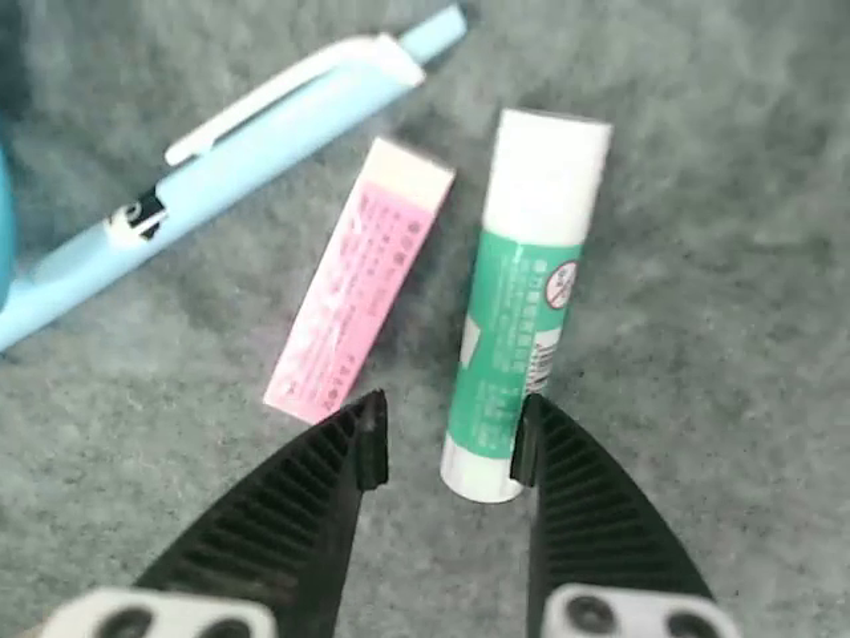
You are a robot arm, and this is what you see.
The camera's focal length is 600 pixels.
object length the glue stick: 0.084 m
the glue stick real width: 0.020 m
the glue stick depth: 0.115 m
